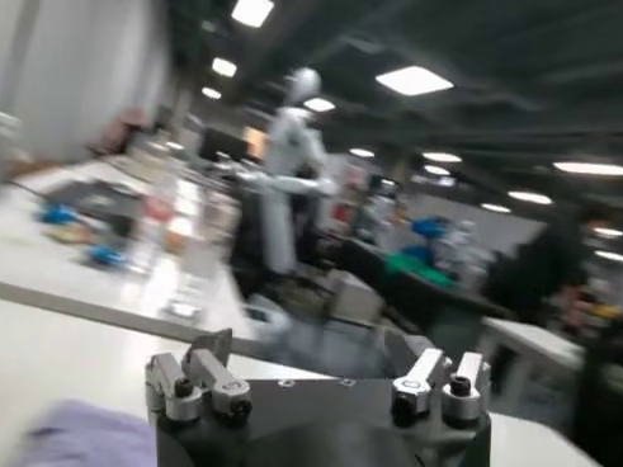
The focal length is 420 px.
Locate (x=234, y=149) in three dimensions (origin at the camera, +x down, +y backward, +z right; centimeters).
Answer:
(-81.3, -401.7, -75.4)

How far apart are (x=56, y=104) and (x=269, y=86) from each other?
12.988 ft

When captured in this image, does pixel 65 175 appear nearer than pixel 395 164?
Yes

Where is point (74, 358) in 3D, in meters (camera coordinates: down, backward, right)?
(0.137, -0.438, -0.261)

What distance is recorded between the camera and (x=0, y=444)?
11.82 inches

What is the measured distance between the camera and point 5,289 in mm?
537

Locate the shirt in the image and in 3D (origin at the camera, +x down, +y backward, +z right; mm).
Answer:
[85,435], at (173, -340, -193)

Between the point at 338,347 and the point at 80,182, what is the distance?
230.1cm

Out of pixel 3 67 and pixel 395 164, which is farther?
pixel 395 164

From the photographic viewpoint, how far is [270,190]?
2234mm

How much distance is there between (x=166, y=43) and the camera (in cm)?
629.7

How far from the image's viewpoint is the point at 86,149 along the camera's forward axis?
454.2 cm

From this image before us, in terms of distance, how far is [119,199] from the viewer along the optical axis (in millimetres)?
1336

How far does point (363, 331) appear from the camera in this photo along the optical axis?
3758 mm

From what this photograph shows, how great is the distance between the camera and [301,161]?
2333 mm

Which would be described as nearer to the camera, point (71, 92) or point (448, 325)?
point (448, 325)

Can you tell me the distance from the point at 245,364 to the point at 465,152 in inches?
283.58

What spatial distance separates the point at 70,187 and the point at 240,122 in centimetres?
579.8
